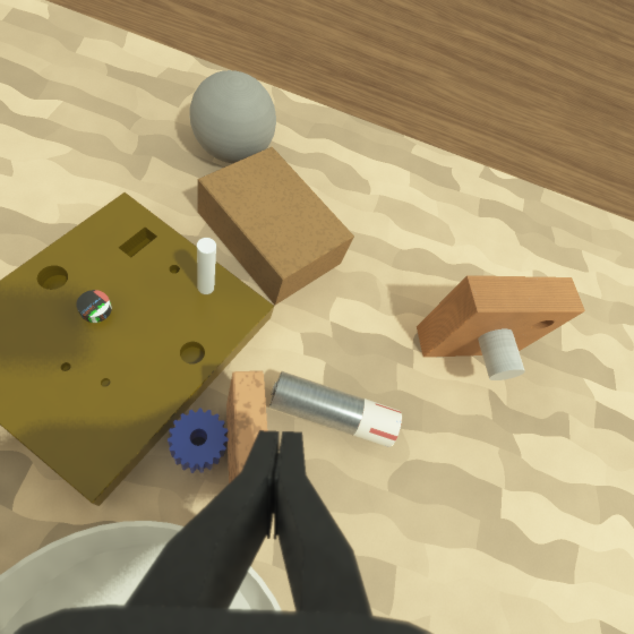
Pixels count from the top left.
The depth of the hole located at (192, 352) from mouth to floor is 0.8 centimeters.
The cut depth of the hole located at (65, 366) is 0.4 centimeters.
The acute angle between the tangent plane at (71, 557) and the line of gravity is 19 deg.
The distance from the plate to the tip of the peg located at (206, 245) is 4.2 centimeters.
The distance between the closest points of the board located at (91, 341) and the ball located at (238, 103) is 5.9 centimeters.
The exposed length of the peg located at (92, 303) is 0.7 centimeters.
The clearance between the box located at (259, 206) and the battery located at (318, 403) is 4.6 centimeters.
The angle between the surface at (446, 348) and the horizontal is 90 deg.
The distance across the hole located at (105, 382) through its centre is 0.4 centimeters.
